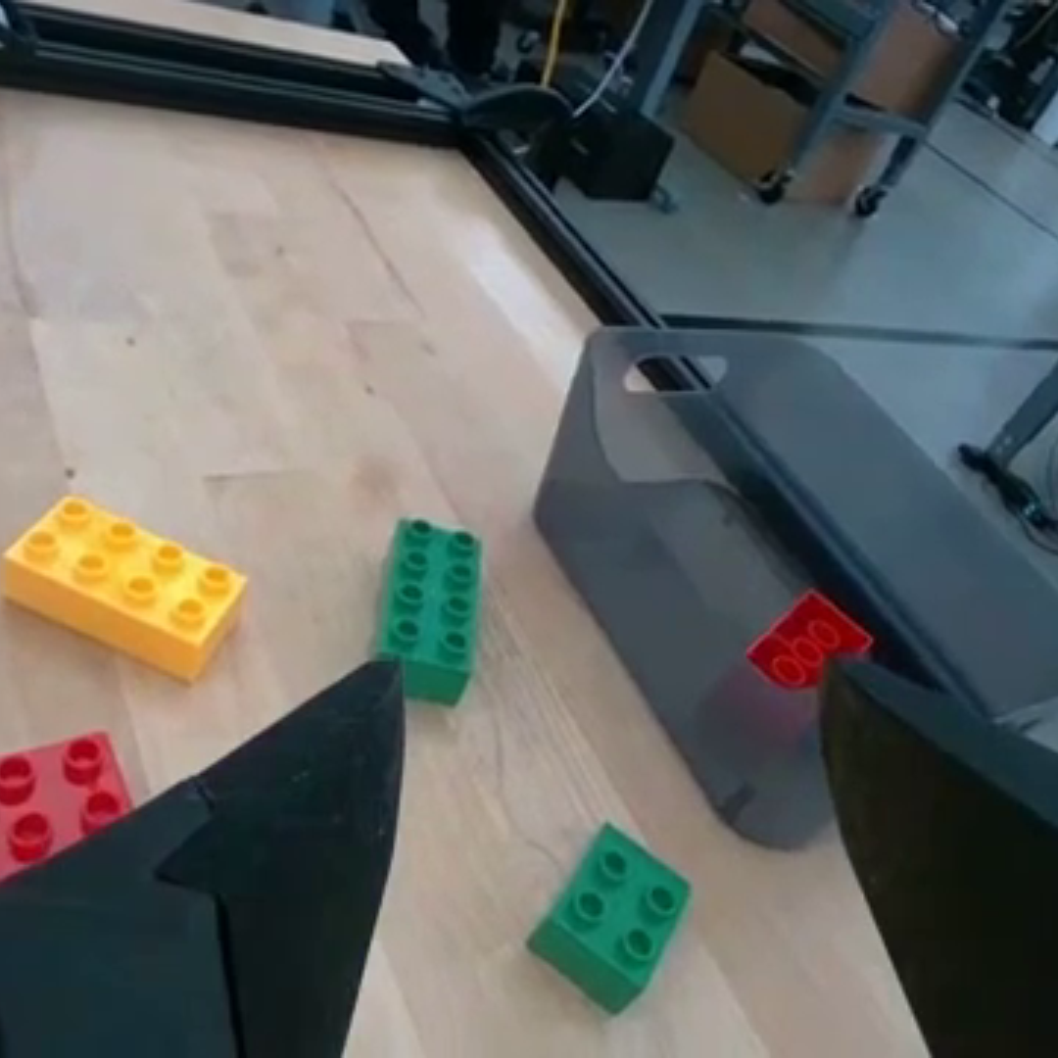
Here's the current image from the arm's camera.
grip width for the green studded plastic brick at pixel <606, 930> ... 0.030 metres
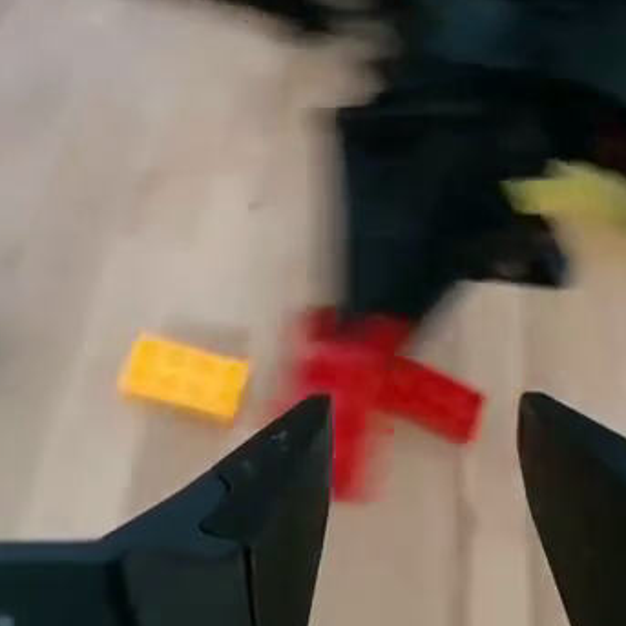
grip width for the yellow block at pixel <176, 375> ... 0.034 metres
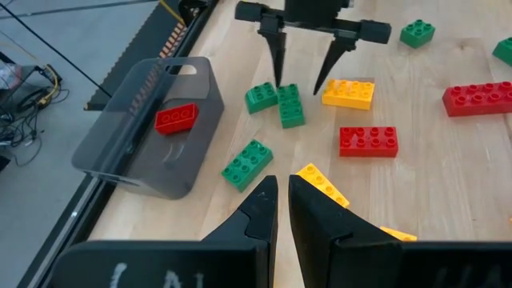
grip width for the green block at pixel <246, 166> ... 0.034 metres
